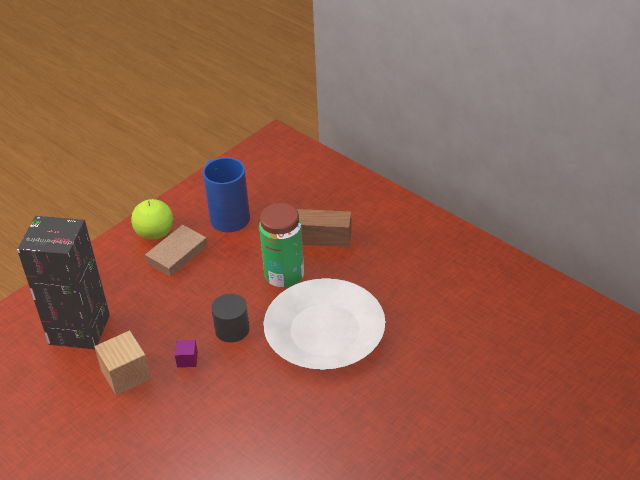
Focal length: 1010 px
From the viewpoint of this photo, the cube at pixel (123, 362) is 1.4 m away.
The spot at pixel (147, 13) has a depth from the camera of 3.9 m.
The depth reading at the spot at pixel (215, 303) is 1.5 m.
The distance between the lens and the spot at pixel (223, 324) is 1.5 m.
